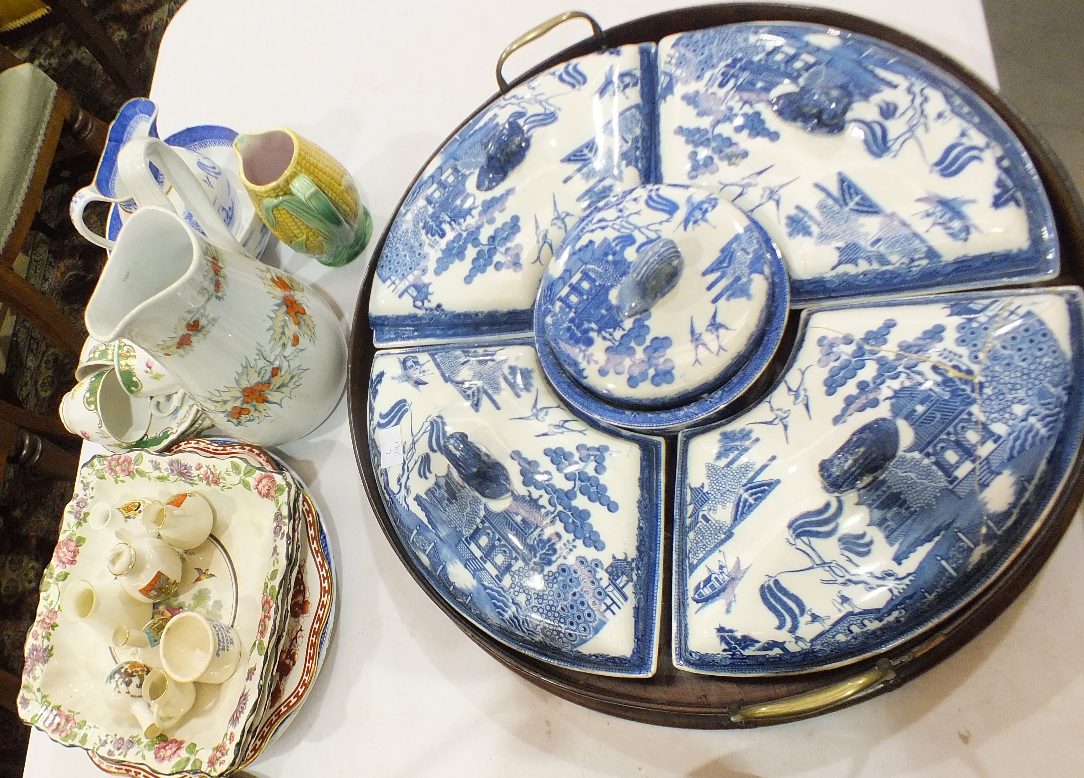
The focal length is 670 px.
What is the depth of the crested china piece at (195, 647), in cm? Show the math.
Endpoints: (160, 647), (241, 647)
True span ~ 9.5 cm
Span in pixels = 241 - 160 = 81 px
Depth = focal length * true span / span in pixels = 670 * 9.5 / 81 = 78.6 cm
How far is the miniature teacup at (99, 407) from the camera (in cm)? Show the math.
Endpoints: (59, 409), (150, 409)
True span ~ 13.3 cm
Span in pixels = 150 - 59 = 91 px
Depth = focal length * true span / span in pixels = 670 * 13.3 / 91 = 97.9 cm
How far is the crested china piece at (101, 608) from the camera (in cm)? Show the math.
Endpoints: (66, 586), (141, 628)
True span ~ 10.4 cm
Span in pixels = sqrt((141 - 66)**2 + (628 - 586)**2) = 86 px
Depth = focal length * true span / span in pixels = 670 * 10.4 / 86 = 81.0 cm
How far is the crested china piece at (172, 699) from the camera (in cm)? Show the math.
Endpoints: (162, 670), (162, 730)
True span ~ 6.9 cm
Span in pixels = 730 - 670 = 60 px
Depth = focal length * true span / span in pixels = 670 * 6.9 / 60 = 77.0 cm
